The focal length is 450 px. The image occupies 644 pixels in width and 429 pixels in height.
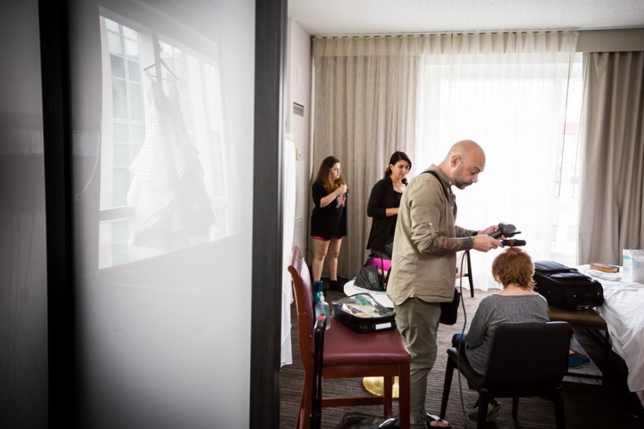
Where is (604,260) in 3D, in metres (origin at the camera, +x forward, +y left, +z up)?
(4.35, -2.75, -0.45)

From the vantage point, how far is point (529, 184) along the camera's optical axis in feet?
14.8

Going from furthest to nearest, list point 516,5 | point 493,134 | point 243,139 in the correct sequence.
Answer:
1. point 493,134
2. point 516,5
3. point 243,139

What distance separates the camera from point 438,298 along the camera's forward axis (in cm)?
193

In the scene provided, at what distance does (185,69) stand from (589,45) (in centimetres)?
432

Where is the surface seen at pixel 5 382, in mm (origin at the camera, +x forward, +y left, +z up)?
(1509, 1023, -544)

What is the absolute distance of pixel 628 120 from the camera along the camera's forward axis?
424 centimetres

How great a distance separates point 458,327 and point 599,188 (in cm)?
211

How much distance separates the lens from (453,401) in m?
2.52

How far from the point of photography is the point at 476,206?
4637mm

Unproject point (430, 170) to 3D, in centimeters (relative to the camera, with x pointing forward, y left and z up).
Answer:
(194, -47, 19)

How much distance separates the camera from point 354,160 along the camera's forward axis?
4837 mm

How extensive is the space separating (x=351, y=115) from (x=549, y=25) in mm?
2053

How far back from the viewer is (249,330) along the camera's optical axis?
4.43ft

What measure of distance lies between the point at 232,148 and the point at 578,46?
4.27m

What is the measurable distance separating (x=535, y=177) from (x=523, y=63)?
113cm

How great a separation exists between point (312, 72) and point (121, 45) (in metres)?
3.69

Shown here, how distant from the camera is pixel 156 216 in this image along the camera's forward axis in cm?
137

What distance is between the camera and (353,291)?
8.82ft

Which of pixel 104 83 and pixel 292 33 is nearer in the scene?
pixel 104 83

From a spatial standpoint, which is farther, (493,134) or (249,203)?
(493,134)

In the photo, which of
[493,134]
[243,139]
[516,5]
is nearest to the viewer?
[243,139]
